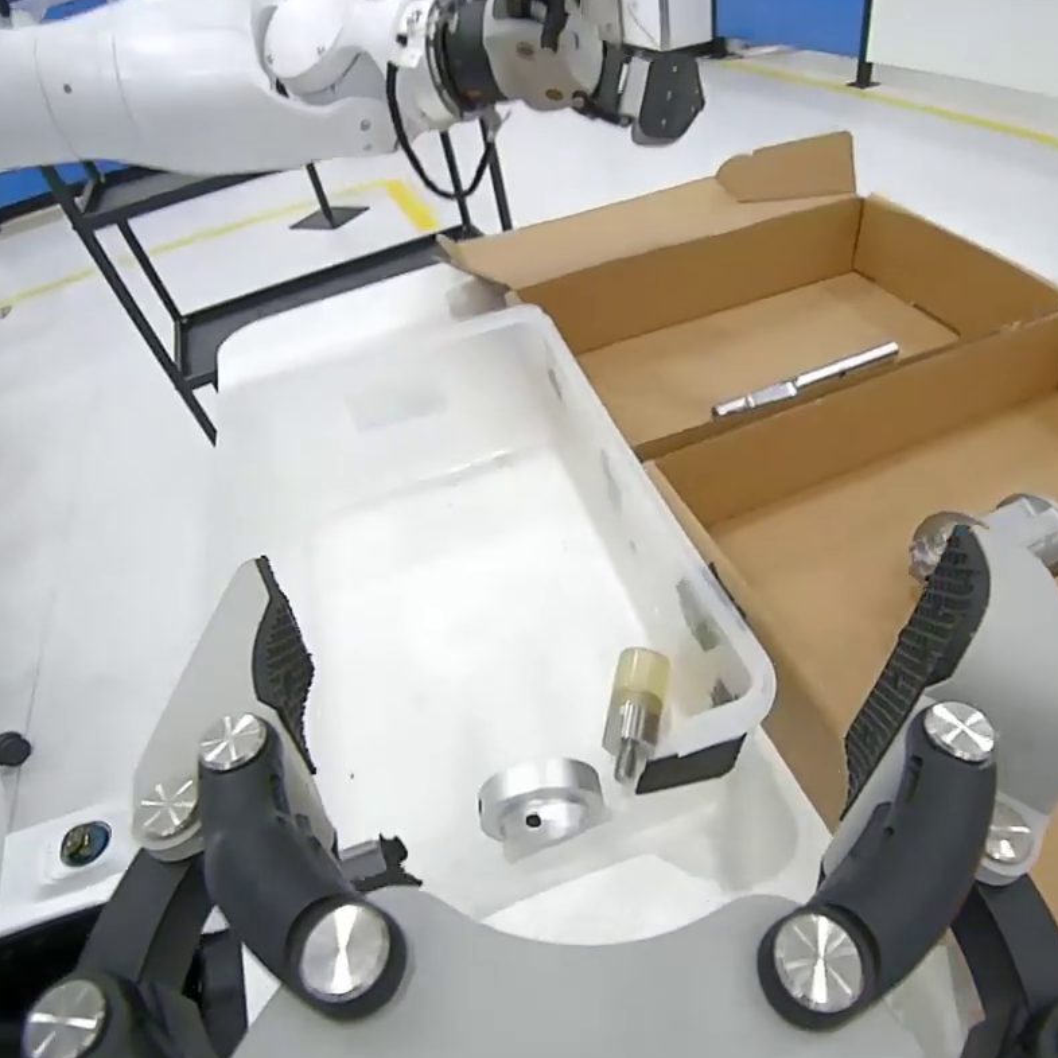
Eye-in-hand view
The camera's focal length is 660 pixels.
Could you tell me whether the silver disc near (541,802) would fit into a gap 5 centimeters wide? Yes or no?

Yes

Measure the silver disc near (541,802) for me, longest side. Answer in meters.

Around 0.051 meters, longest side.

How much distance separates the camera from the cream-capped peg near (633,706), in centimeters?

Maybe 29.0 centimeters.

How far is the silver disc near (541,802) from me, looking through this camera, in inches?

The camera is 10.4 inches from the silver disc near (541,802).

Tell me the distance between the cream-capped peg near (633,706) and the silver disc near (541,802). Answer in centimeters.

Roughly 5.5 centimeters.

